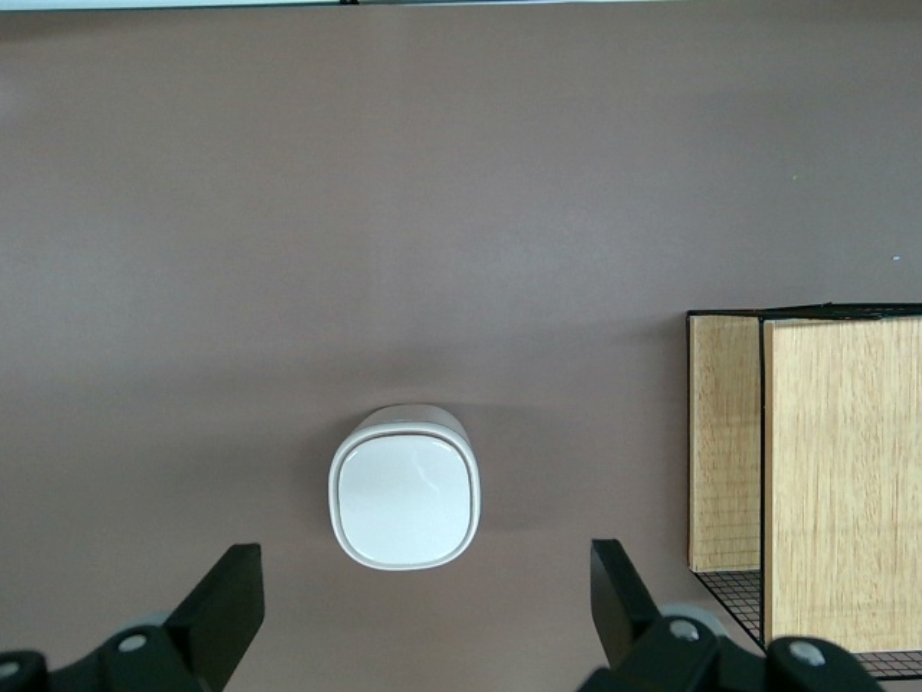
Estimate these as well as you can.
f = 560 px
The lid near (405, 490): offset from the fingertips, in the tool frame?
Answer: It's 1.8 inches to the left, 4.5 inches down and 12.6 inches forward in the gripper's frame.
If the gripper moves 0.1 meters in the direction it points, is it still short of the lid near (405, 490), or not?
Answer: Yes
